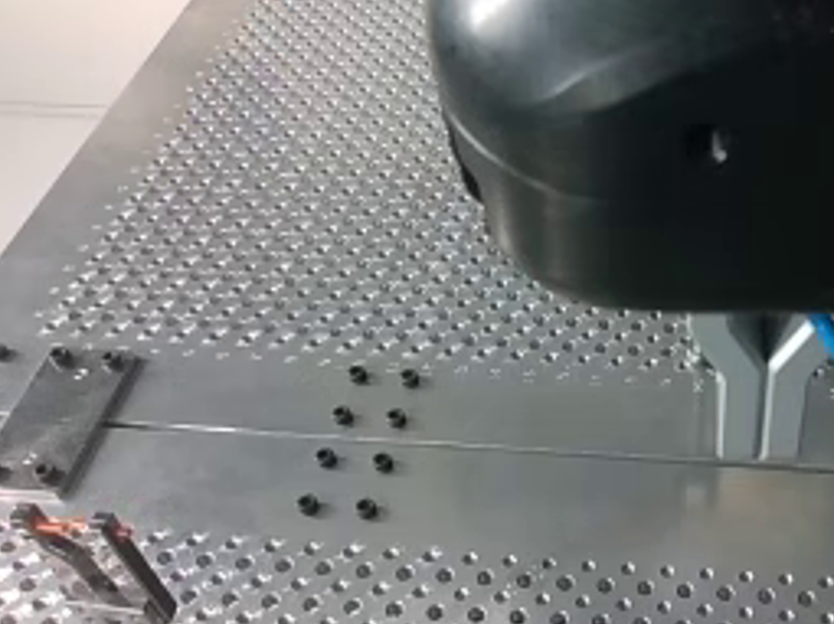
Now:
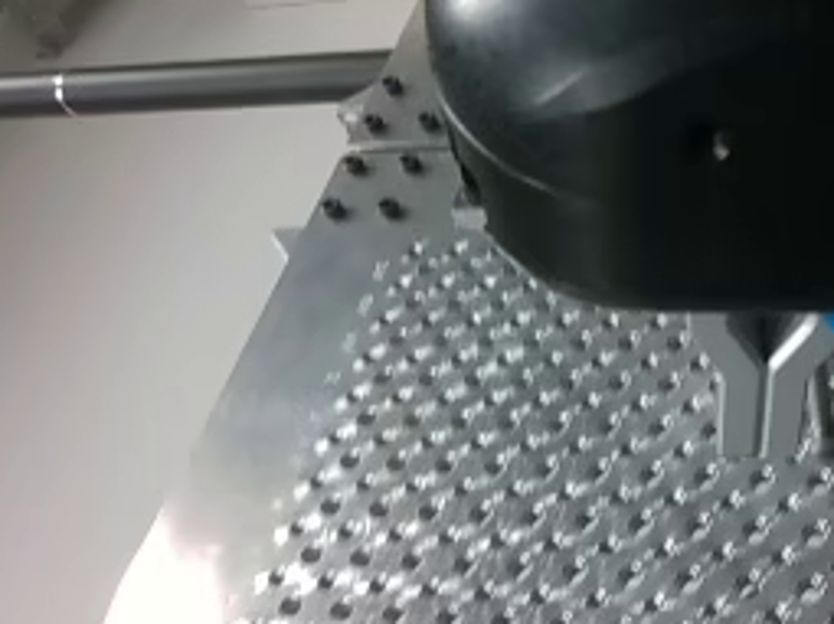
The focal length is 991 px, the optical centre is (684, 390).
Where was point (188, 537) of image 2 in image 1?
out of view
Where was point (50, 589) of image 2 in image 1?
out of view
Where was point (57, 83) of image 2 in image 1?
out of view
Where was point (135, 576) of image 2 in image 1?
out of view
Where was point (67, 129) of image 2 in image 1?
out of view
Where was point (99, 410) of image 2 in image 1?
out of view
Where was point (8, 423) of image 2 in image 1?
out of view
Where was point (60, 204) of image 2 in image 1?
out of view
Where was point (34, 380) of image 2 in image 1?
out of view
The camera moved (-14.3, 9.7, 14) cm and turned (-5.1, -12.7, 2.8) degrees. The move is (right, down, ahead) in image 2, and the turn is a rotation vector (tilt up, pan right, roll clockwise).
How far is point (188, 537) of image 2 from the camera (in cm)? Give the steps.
In image 1: out of view, so can't triangulate
Estimated depth ≈ 37.7 cm
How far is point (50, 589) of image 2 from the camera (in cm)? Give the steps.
In image 1: out of view, so can't triangulate
Estimated depth ≈ 132.0 cm
